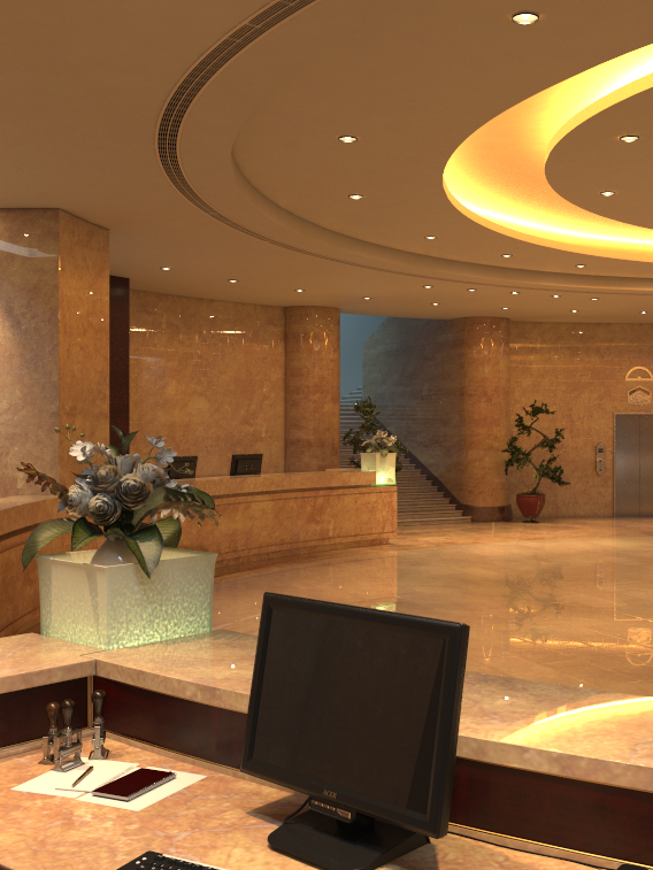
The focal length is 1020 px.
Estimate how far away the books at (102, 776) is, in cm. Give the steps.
Edges: (55, 787), (139, 768)
Actual span ~ 21.3 cm
Apparent span = sqrt((139 - 55)**2 + (787 - 768)**2) = 86 px
Distance from the camera = focal length * actual span / apparent span = 1020 * 21.3 / 86 = 252.6 cm
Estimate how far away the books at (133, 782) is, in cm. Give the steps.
Edges: (92, 793), (174, 774)
Actual span ~ 20.6 cm
Apparent span = sqrt((174 - 92)**2 + (793 - 774)**2) = 84 px
Distance from the camera = focal length * actual span / apparent span = 1020 * 20.6 / 84 = 250.1 cm
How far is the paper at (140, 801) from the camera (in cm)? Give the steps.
Edges: (92, 802), (204, 775)
Actual span ~ 28.0 cm
Apparent span = sqrt((204 - 92)**2 + (802 - 775)**2) = 115 px
Distance from the camera = focal length * actual span / apparent span = 1020 * 28.0 / 115 = 248.3 cm
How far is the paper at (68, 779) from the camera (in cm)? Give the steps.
Edges: (24, 791), (132, 763)
Actual span ~ 27.8 cm
Apparent span = sqrt((132 - 24)**2 + (791 - 763)**2) = 112 px
Distance from the camera = focal length * actual span / apparent span = 1020 * 27.8 / 112 = 253.2 cm
